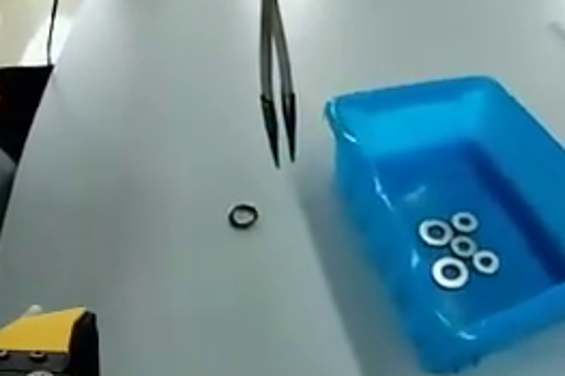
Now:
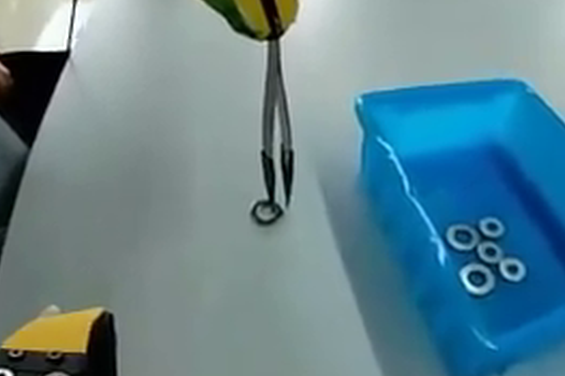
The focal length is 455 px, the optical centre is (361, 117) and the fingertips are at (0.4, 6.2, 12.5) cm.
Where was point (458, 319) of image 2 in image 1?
[432, 312]
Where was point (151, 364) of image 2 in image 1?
[138, 371]
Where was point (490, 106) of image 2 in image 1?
[461, 104]
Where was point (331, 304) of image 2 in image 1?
[309, 302]
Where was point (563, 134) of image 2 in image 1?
[534, 128]
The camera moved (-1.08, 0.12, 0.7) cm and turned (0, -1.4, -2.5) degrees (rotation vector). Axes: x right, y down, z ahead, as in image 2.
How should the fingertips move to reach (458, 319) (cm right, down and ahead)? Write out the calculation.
In image 1: (432, 312)
Lens distortion: too large to triangulate
Estimated depth ≈ 16.5 cm
Right of the camera ≈ 3.8 cm
Down from the camera ≈ 8.0 cm
Offset = (right, down, depth) - fingertips = (3.8, 8.0, 16.5) - (0.4, 6.2, 12.5) = (3.4, 1.8, 4.0) cm
Between the fingers? no
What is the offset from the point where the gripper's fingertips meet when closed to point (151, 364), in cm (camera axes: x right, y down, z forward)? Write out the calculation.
In image 1: (138, 371)
Lens distortion: too large to triangulate
Estimated depth ≈ 17.1 cm
Right of the camera ≈ -9.7 cm
Down from the camera ≈ 11.4 cm
Offset = (right, down, depth) - fingertips = (-9.7, 11.4, 17.1) - (0.4, 6.2, 12.5) = (-10.1, 5.2, 4.6) cm
Between the fingers? no
